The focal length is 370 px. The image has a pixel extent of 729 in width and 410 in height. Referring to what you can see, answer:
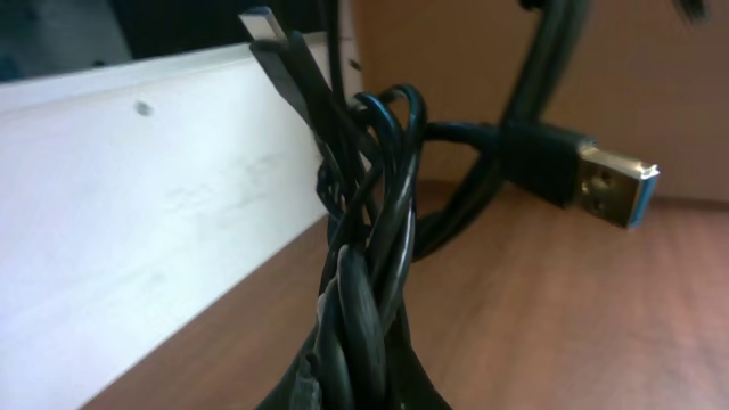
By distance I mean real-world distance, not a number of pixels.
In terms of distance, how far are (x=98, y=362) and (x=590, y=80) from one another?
3.076 ft

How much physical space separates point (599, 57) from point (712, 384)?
55.5 cm

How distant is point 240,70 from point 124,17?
1061mm

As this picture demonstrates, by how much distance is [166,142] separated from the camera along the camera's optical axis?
1.787 feet

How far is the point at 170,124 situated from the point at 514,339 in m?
0.569

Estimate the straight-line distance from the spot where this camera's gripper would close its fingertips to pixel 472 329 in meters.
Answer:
0.450

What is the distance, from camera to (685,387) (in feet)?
1.252

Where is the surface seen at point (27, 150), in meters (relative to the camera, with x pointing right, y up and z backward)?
(-0.380, 0.062, -0.412)

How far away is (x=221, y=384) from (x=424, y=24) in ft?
2.609

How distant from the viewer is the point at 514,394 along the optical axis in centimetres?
40.6

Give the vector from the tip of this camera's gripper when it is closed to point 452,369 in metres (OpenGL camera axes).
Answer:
(0.108, -0.166, -0.353)

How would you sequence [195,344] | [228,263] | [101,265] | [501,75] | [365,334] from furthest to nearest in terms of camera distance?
[501,75]
[228,263]
[195,344]
[101,265]
[365,334]

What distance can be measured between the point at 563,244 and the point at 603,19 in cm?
40.8

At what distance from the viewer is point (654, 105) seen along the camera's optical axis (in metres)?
0.673

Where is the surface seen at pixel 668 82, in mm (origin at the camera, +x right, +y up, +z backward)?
(536, 218, -648)

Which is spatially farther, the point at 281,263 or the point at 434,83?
the point at 434,83

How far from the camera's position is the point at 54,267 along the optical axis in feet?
1.450

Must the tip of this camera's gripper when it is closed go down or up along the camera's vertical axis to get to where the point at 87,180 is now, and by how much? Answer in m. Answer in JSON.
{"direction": "up", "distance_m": 0.066}

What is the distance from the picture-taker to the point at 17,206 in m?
0.410

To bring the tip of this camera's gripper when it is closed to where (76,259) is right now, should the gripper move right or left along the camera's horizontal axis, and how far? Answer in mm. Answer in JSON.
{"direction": "left", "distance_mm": 363}

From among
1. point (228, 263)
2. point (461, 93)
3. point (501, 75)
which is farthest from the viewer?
point (461, 93)

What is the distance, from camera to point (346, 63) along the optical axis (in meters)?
0.917

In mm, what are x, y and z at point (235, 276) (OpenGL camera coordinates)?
(-239, -129, -678)

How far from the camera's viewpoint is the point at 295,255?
74.5cm

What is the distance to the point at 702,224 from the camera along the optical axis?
0.626 meters

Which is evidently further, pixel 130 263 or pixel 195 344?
pixel 195 344

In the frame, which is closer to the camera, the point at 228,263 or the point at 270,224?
the point at 228,263
